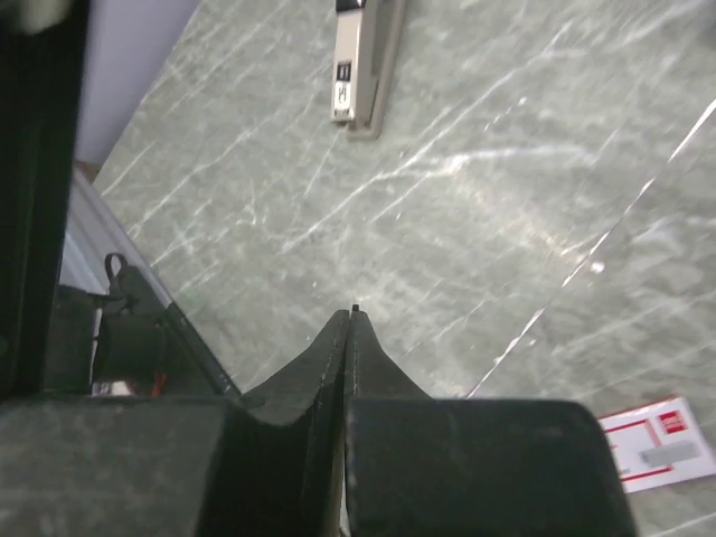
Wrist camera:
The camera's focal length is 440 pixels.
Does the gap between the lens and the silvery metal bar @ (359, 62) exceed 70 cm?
No
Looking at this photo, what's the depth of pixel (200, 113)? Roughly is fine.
Roughly 47 cm
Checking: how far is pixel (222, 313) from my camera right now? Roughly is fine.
Roughly 41 cm
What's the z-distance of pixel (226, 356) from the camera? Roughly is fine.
Roughly 40 cm
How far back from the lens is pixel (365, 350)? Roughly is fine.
Roughly 10 cm
